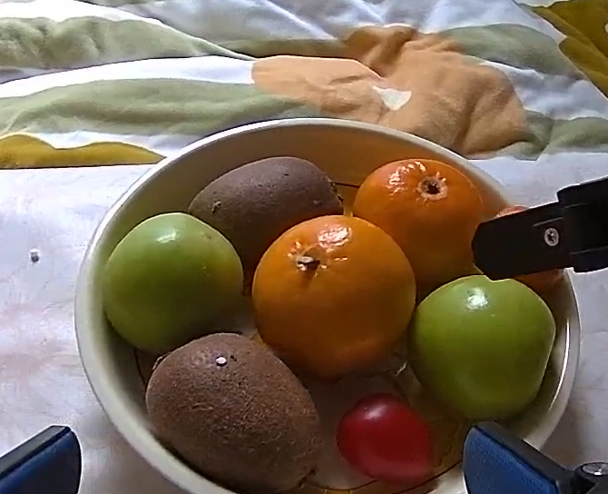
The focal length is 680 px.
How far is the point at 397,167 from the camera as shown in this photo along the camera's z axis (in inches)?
11.05

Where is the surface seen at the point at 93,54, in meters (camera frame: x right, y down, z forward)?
(-0.231, -0.216, 0.709)

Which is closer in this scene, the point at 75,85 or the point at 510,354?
the point at 510,354

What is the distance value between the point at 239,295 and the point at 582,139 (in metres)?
0.532

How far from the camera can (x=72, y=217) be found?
0.317 metres

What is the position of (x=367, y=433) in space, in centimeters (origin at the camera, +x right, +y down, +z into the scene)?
(2.2, 6.3, 22.3)

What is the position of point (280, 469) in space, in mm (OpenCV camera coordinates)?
(-7, 71, 208)

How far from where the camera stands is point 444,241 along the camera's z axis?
0.871 ft

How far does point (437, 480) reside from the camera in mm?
226

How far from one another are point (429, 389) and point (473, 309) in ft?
0.106

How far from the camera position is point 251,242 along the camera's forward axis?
268mm

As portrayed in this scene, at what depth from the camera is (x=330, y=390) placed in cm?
24.3

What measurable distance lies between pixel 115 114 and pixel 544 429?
527 millimetres

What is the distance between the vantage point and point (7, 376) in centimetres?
25.7

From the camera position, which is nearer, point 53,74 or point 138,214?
point 138,214

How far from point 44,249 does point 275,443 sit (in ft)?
0.526

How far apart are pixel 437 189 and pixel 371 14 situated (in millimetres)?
542

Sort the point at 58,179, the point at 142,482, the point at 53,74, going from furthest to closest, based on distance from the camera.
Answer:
1. the point at 53,74
2. the point at 58,179
3. the point at 142,482

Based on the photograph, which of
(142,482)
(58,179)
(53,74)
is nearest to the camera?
(142,482)

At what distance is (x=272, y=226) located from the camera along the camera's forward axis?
27.0cm

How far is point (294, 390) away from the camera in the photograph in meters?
0.219

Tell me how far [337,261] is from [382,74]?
528mm

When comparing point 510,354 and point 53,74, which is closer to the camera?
point 510,354
